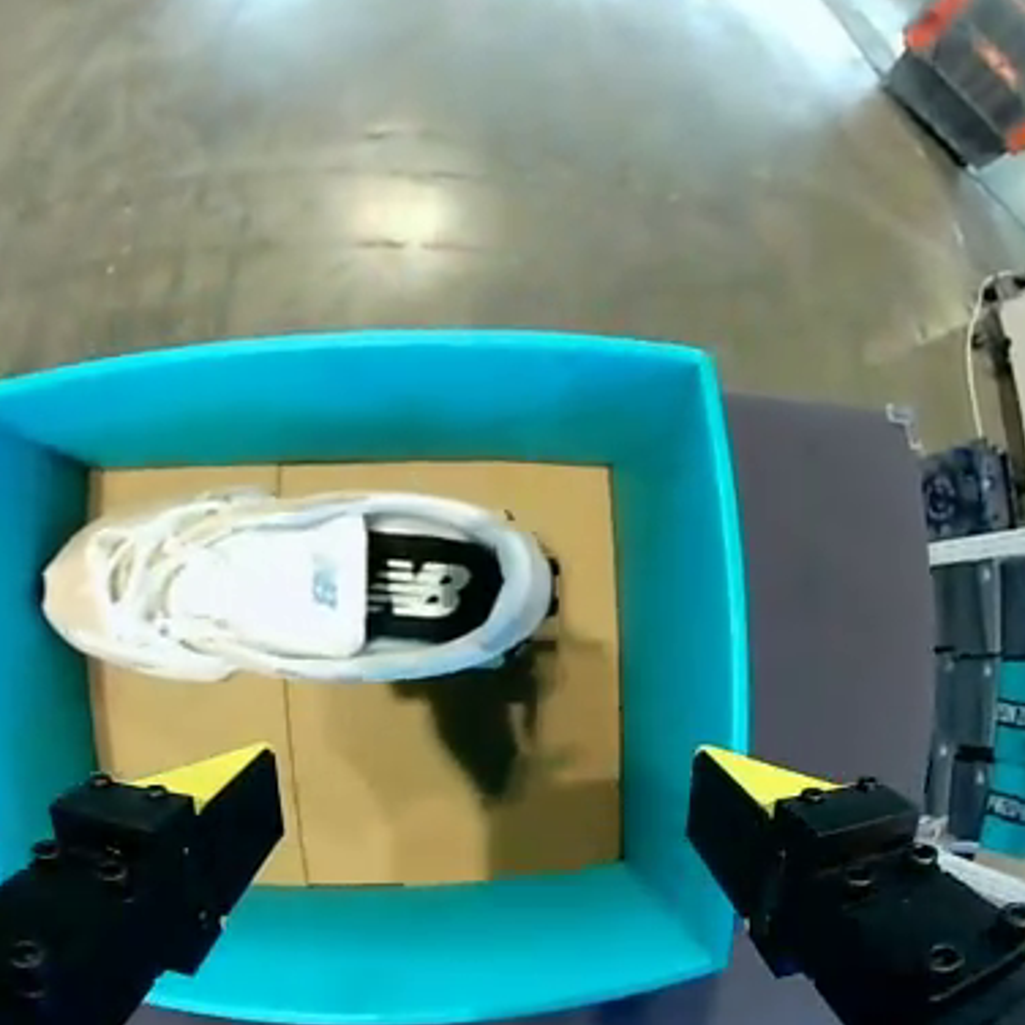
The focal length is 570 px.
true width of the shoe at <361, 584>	79 mm
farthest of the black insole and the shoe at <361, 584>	the black insole
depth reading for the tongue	243 mm
